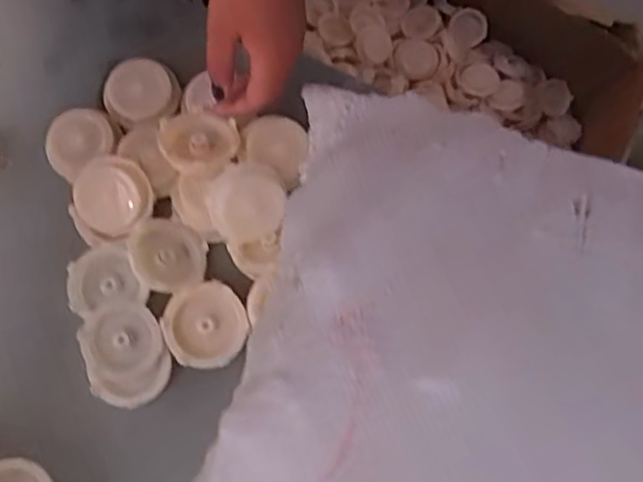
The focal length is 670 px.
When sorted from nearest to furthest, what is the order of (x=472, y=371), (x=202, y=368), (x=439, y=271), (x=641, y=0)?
(x=472, y=371) → (x=439, y=271) → (x=202, y=368) → (x=641, y=0)

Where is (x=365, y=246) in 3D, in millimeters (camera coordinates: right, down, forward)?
(22, 3, 340)

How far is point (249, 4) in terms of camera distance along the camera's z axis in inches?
17.10

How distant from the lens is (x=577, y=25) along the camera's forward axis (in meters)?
1.025

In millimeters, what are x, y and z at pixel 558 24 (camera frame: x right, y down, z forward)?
(369, -337, 1066)

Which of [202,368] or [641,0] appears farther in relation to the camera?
[641,0]

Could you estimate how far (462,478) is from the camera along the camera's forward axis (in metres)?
0.258

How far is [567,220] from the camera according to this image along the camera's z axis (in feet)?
1.036

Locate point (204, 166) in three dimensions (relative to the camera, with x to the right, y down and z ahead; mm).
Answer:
(-83, -53, 475)

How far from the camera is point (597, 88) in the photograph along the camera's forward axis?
1.035 metres

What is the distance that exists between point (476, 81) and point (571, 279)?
0.800 meters

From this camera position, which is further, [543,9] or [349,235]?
[543,9]

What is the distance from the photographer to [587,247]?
1.011 feet

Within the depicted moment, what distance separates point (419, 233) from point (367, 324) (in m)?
0.055

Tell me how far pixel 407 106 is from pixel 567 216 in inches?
5.53

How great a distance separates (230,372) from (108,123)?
0.214m

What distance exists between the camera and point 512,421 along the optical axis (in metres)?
0.274

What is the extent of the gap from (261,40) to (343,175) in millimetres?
125

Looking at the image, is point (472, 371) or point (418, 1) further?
point (418, 1)

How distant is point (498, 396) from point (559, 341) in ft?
0.125

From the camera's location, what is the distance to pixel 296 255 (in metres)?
0.379

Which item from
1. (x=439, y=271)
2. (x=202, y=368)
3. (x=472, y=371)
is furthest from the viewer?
(x=202, y=368)

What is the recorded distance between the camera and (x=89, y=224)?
48.9 cm
